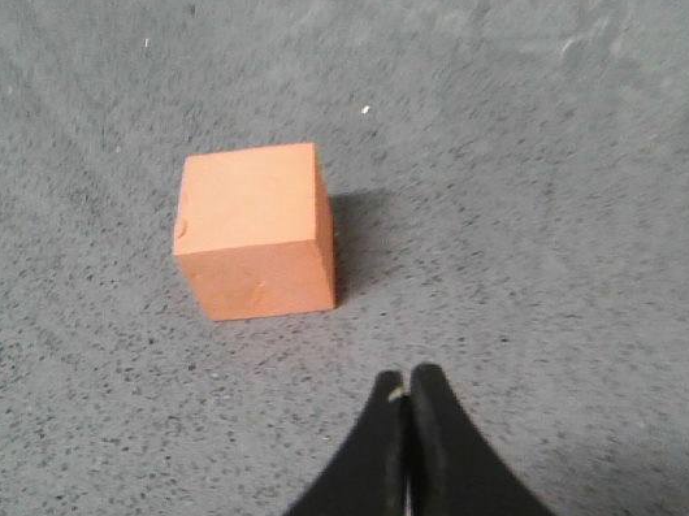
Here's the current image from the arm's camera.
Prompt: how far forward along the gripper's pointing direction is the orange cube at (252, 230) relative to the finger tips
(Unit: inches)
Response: approximately 6.5 in

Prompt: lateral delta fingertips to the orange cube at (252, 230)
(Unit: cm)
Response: 7.1 cm left

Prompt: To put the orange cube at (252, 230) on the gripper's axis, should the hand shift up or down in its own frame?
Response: down

